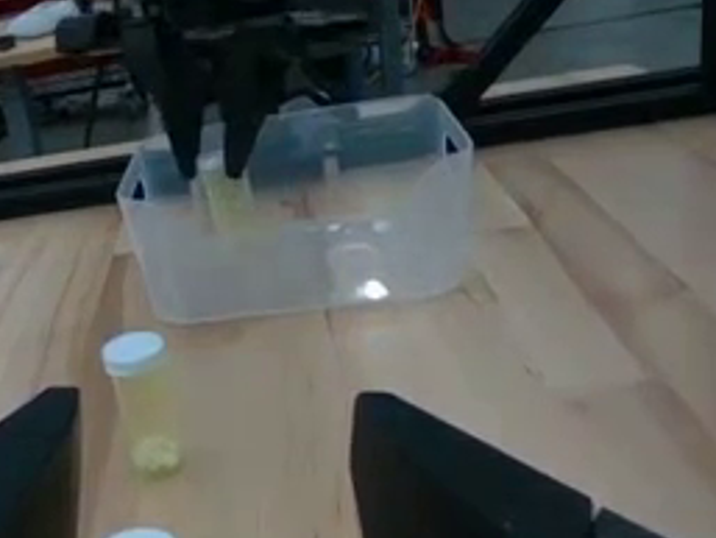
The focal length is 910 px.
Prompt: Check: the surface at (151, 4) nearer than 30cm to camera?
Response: Nope

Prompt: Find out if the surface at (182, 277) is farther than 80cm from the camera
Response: Nope

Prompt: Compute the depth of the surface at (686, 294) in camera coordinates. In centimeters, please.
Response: 51.0cm

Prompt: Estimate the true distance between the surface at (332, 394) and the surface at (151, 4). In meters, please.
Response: 0.227m

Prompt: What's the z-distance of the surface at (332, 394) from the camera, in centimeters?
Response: 44.4cm

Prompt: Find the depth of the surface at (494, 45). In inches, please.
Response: 29.9in

